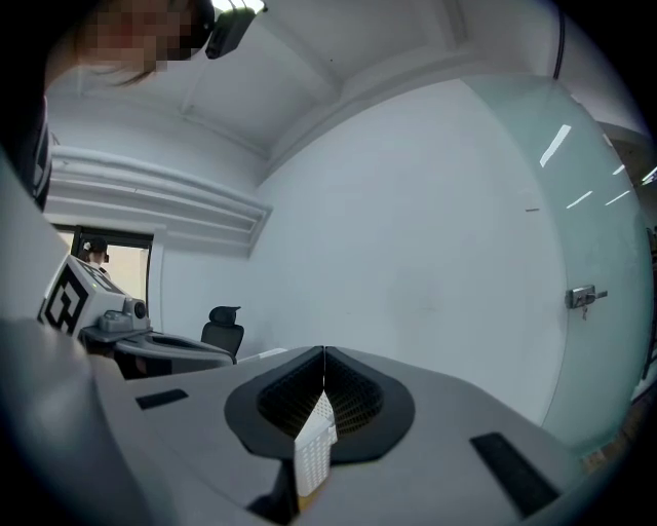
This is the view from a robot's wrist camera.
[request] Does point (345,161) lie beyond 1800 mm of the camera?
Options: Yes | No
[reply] No
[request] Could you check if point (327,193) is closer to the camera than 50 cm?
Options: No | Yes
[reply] No
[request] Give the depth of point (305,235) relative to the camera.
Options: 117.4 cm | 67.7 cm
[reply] 117.4 cm
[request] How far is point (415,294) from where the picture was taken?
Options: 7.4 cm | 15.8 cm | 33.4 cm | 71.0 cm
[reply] 71.0 cm
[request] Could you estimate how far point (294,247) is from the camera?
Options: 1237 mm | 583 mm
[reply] 1237 mm
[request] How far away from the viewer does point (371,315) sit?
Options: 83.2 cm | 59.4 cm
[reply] 83.2 cm
